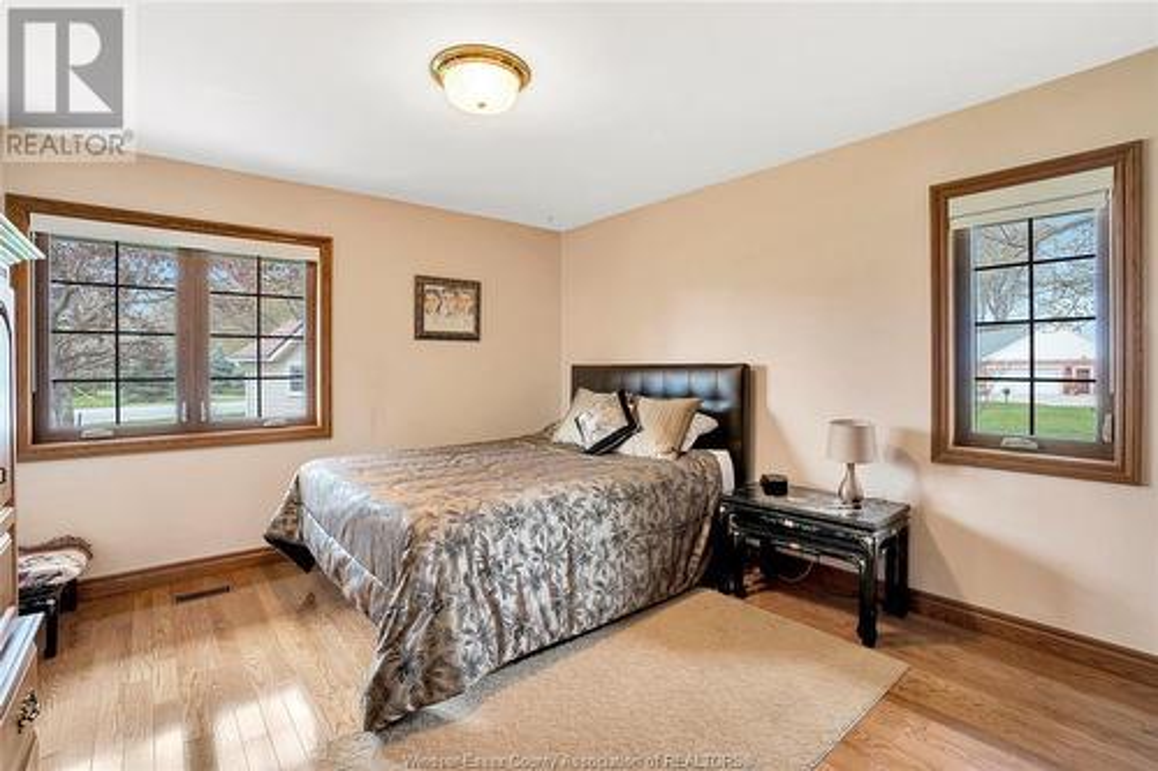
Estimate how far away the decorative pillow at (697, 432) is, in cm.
342.9
